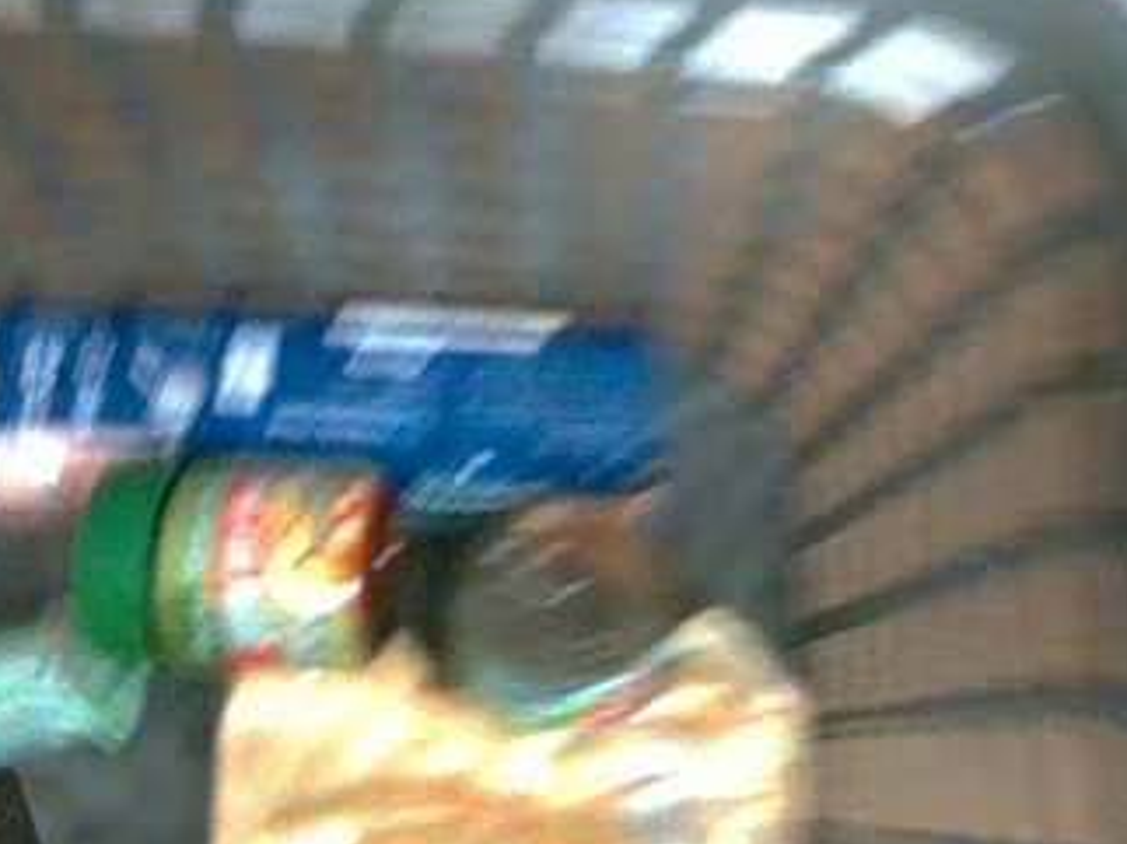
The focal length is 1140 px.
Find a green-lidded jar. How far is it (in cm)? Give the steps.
Pixel: (225, 544)
Opposite edges: (75, 567), (369, 567)
Span in the image = 369 - 75 = 294 px
Physical span ≈ 8.6 cm
Depth = focal length × physical span / span in the image = 1140 × 8.6 / 294 = 33.3 cm
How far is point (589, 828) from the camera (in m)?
0.385
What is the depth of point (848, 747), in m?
0.365
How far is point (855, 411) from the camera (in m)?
0.376
